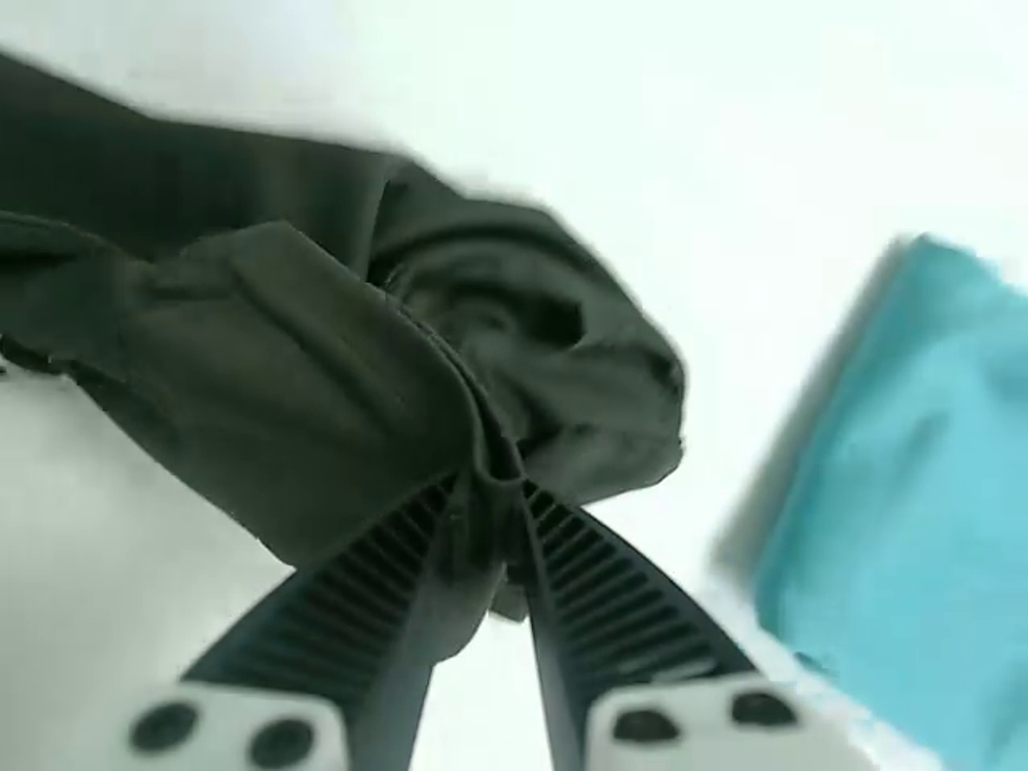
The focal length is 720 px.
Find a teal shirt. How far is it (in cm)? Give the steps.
Pixel: (908, 514)
Edge pixels: (892, 278), (892, 722)
Size in pixels = 722 − 278 = 444 px
Real size ≈ 14.0 cm
Distance = focal length × real size ÷ size in pixels = 720 × 14.0 ÷ 444 = 22.7 cm
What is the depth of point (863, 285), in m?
0.244
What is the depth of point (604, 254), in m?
0.236
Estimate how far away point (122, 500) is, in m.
0.225
